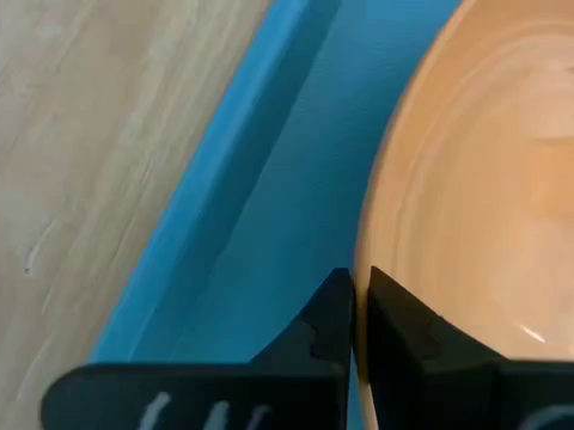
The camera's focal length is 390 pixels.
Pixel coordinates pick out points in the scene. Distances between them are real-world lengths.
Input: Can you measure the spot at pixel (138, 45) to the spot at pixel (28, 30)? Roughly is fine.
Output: 27 mm
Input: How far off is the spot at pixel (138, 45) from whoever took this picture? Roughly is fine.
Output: 117 mm
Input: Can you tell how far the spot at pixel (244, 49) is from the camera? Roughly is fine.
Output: 127 mm
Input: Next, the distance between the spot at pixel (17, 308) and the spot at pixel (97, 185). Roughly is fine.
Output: 38 mm
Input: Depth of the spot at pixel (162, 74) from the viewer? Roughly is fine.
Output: 119 mm
